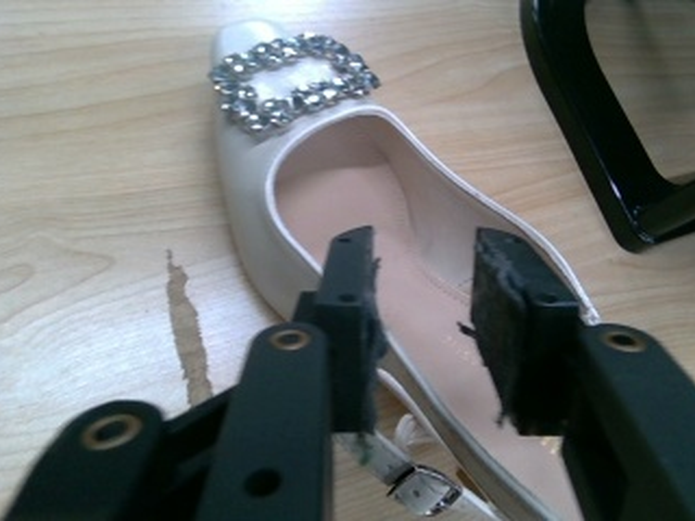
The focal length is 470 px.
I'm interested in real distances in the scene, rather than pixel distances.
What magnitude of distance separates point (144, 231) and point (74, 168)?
3.6 cm

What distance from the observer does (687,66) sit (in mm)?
312

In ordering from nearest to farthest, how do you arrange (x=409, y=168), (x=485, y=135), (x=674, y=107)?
(x=409, y=168) < (x=485, y=135) < (x=674, y=107)

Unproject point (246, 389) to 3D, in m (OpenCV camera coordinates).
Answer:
(-0.013, 0.017, 0.063)

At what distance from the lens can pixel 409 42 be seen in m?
0.250

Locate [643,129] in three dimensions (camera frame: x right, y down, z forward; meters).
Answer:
(0.183, -0.081, 0.277)

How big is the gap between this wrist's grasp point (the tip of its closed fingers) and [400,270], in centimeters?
9.1

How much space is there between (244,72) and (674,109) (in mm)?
279

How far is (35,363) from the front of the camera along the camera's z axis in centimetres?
16.0

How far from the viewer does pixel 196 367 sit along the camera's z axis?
0.171 meters

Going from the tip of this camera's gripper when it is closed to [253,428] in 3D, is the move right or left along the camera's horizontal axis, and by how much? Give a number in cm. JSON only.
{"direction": "left", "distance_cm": 2.8}

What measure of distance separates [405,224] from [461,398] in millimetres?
78

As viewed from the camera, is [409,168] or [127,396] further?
[409,168]

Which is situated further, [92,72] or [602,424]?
[92,72]

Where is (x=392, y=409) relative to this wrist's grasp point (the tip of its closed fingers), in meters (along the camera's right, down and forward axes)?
(0.000, 0.056, 0.071)

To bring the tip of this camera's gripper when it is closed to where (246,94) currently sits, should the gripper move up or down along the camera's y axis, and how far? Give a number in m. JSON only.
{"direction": "up", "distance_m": 0.061}

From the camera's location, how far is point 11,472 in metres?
0.149

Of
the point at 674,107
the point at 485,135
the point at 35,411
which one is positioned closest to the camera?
the point at 35,411

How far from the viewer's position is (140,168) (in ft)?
0.625

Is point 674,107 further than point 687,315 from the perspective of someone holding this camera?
Yes

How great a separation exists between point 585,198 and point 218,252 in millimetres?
190

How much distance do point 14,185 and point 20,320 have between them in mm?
50

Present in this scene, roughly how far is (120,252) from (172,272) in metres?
0.019

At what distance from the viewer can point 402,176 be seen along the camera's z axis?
0.659 ft

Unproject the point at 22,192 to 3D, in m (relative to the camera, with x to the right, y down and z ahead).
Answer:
(-0.117, -0.025, 0.177)

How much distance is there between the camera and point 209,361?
173 mm

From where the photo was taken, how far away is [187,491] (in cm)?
6.2
